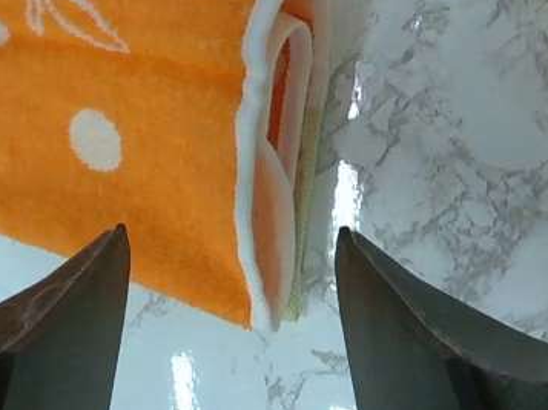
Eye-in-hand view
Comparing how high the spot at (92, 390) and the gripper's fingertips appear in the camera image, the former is lower.
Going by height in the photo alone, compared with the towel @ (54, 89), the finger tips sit lower.
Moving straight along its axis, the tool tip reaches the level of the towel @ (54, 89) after 9 cm.
